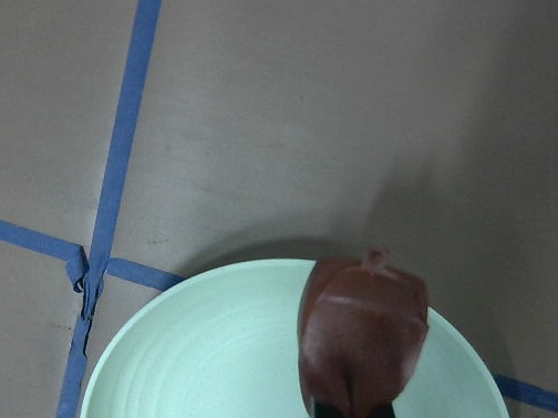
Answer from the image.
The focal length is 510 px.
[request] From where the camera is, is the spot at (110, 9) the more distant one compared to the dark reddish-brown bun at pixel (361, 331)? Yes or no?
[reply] Yes.
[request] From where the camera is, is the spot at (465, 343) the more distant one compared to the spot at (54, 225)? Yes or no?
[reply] No.
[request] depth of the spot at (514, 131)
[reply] Around 21.7 centimeters.
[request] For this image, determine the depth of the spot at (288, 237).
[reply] Around 23.8 centimeters.
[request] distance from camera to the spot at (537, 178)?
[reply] Around 21.9 centimeters.
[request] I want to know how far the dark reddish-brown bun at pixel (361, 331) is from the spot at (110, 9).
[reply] Around 17.7 centimeters.
